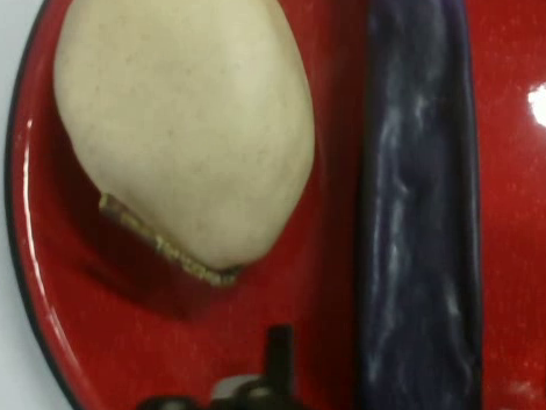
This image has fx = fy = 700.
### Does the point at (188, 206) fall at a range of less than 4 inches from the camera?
no

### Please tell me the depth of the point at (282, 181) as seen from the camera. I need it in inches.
7.2 inches.

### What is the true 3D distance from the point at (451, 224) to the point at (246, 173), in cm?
About 6.3 centimeters, straight-line.

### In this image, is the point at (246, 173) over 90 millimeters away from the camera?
yes

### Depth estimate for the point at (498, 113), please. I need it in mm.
229 millimeters.

